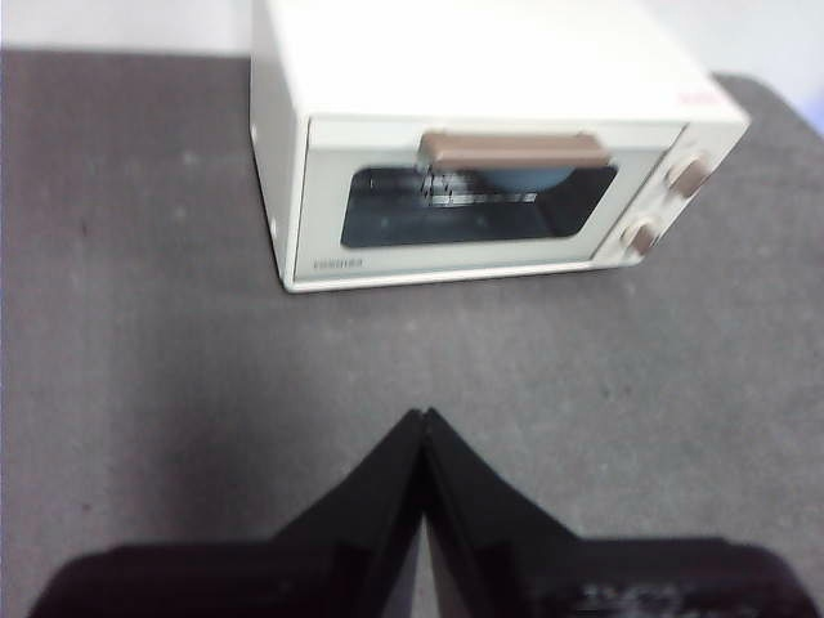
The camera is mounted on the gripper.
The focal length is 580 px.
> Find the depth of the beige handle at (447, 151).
36.5 cm
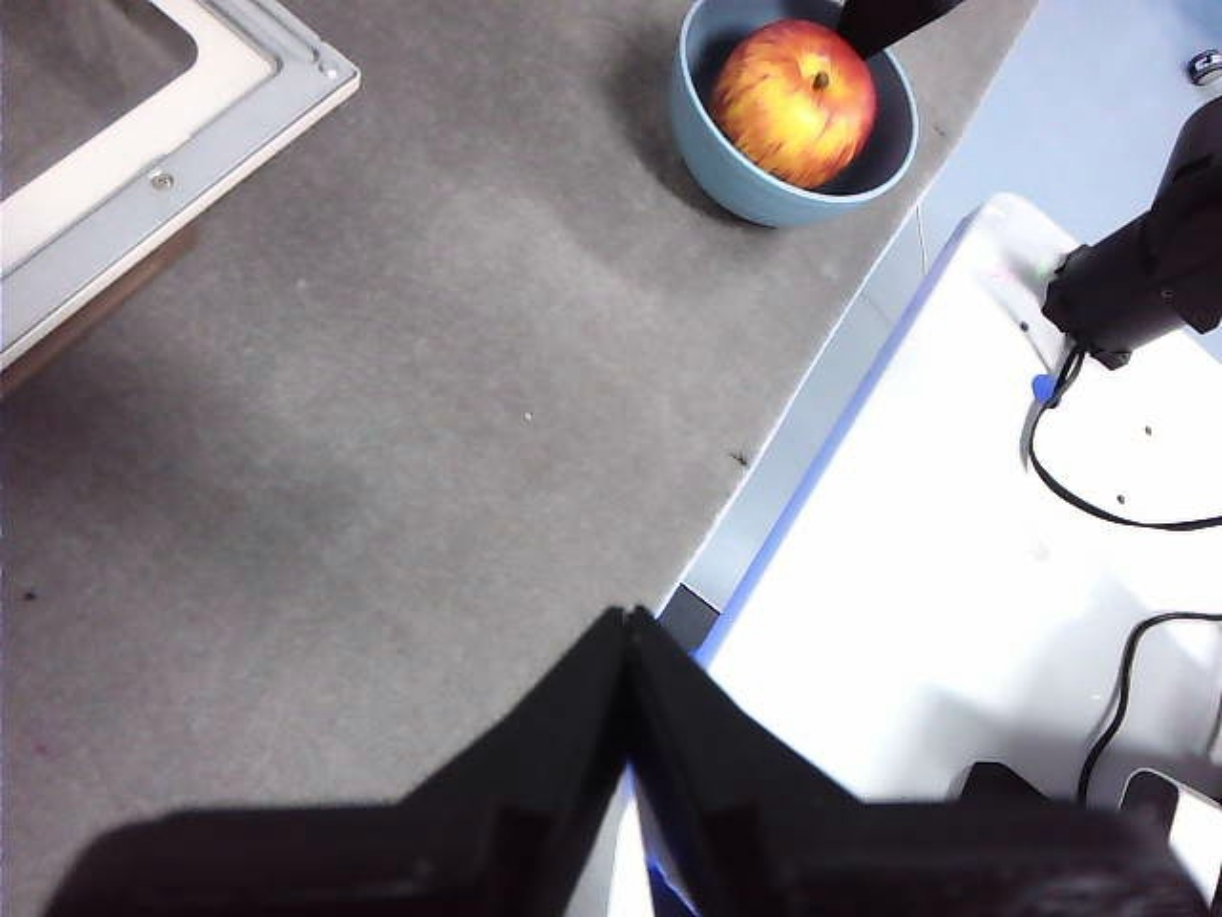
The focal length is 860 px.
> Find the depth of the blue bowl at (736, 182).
38.2 cm
